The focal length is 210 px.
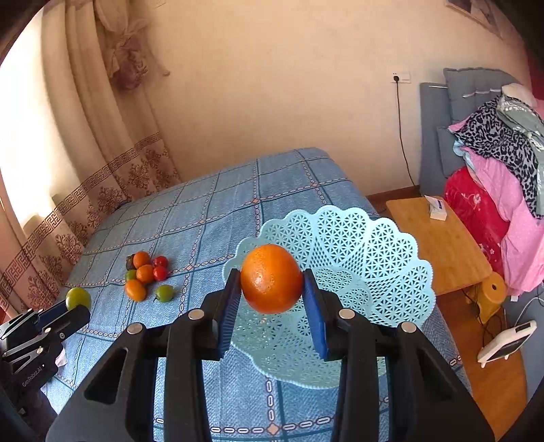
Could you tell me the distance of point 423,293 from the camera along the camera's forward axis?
0.508 ft

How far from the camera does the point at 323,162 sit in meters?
0.499

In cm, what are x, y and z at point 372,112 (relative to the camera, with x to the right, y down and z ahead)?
(64.0, -68.8, 105.3)

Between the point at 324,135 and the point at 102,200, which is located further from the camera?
the point at 324,135

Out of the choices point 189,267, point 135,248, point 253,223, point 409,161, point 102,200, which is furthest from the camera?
point 409,161

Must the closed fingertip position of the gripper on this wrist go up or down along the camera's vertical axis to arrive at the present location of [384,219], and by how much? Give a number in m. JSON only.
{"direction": "up", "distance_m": 0.041}

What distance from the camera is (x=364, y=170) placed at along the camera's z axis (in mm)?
1297

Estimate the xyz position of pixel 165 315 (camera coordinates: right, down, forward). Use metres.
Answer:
(-0.161, 0.142, 0.271)

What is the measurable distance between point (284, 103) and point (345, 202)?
94.9 centimetres

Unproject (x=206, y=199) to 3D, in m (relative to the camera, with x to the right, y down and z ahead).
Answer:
(-0.160, -0.061, 0.514)

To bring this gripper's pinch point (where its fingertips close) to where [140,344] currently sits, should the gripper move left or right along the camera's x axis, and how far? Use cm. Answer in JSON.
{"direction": "left", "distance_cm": 4.8}

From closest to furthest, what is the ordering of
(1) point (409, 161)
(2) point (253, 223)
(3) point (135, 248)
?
(2) point (253, 223), (3) point (135, 248), (1) point (409, 161)

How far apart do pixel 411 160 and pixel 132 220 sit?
65.71 inches

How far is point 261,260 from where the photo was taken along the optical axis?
11.4 cm

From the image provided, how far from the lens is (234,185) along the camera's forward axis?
0.538 meters

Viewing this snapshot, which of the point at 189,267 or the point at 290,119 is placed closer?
the point at 189,267

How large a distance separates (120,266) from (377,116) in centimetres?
144.9

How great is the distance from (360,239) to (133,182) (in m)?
1.018

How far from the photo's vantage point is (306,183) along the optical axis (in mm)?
439

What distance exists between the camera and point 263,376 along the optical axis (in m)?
0.173

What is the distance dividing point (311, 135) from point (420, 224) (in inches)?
31.05

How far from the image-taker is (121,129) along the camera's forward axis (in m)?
0.718

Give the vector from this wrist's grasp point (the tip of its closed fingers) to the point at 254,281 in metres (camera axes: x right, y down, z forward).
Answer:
(-0.010, -0.005, -0.020)

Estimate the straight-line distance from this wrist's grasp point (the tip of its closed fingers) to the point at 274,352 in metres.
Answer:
0.090

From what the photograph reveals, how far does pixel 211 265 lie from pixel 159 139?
1.117 meters

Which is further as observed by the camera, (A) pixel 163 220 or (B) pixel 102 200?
(B) pixel 102 200

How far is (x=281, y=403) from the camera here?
14.4 cm
